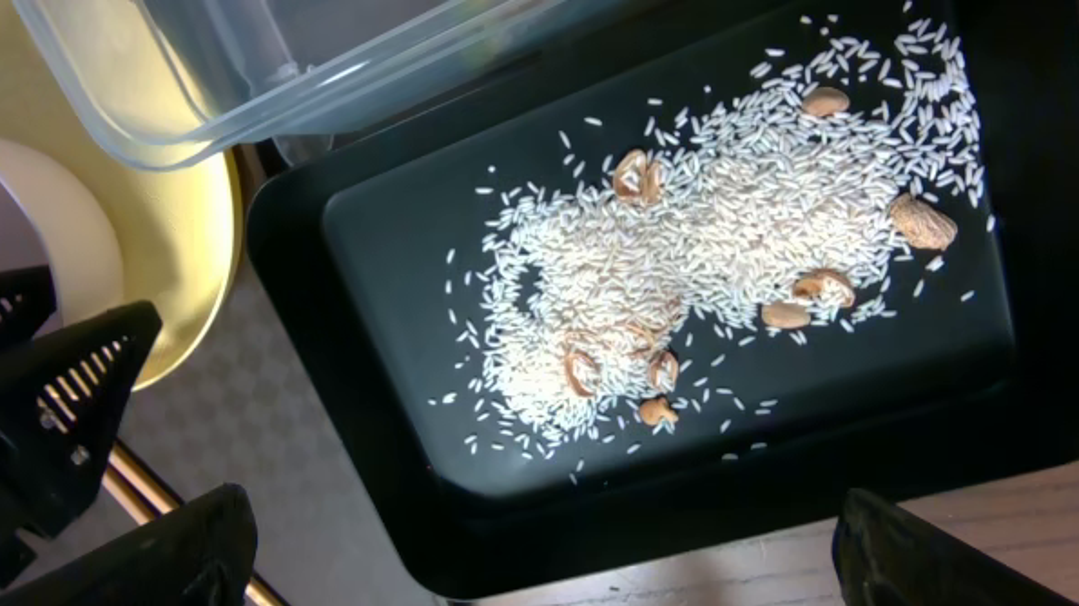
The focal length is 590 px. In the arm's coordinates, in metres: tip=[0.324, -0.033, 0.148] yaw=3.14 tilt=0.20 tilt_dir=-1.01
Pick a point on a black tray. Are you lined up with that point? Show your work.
Black tray: at (960, 398)
Spot straight below the gripper: (579, 316)
Offset right in the image ≈ 0.155 m
Offset up in the image ≈ -0.031 m
Image right, in the arm's axes = (cos(yaw), sin(yaw)) = (cos(3.14), sin(3.14)) = (-1.000, 0.002)
Image up, in the arm's axes = (-sin(yaw), cos(yaw)) = (-0.002, -1.000)
Move = offset right · image right + offset up · image up = 0.155 · (-1.000, 0.002) + (-0.031) · (-0.002, -1.000) = (-0.155, 0.031) m
New position = tip + move = (0.324, -0.033) + (-0.155, 0.031) = (0.169, -0.002) m
Length of the move = √((-0.155)² + 0.031²) = 0.158 m
Lined up (within 0.02 m)? 0.158 ≥ 0.02, so no
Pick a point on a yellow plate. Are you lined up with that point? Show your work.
Yellow plate: at (173, 209)
Spot straight below the gripper: (579, 316)
Offset right in the image ≈ -0.177 m
Offset up in the image ≈ 0.042 m
Image right, in the arm's axes = (cos(yaw), sin(yaw)) = (cos(3.14), sin(3.14)) = (-1.000, 0.002)
Image up, in the arm's axes = (-sin(yaw), cos(yaw)) = (-0.002, -1.000)
Move = offset right · image right + offset up · image up = -0.177 · (-1.000, 0.002) + 0.042 · (-0.002, -1.000) = (0.177, -0.042) m
New position = tip + move = (0.324, -0.033) + (0.177, -0.042) = (0.501, -0.075) m
Length of the move = √(0.177² + (-0.042)²) = 0.182 m
Lined up (within 0.02 m)? 0.182 ≥ 0.02, so no
